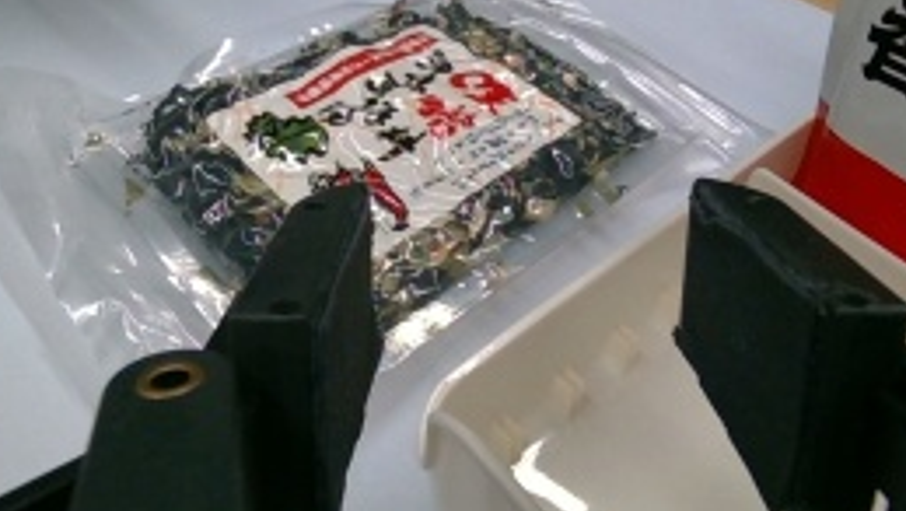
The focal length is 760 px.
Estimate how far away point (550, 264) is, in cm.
27.7
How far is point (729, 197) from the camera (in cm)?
9.5
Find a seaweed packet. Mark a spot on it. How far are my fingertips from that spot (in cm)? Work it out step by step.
Where the fingertips would meet: pixel (524, 230), depth ~ 11.2 cm
Seaweed packet: pixel (463, 96), depth ~ 32.6 cm
Forward = object depth - fingertip depth = 32.6 - 11.2 = 21.4 cm
Right of the fingertips ~ -0.9 cm
Down from the fingertips ~ -4.5 cm
Total distance = sqrt(forward**2 + right**2 + down**2) = sqrt(21.4**2 + (-0.9)**2 + (-4.5)**2) = 21.9 cm
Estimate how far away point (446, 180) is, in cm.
29.1
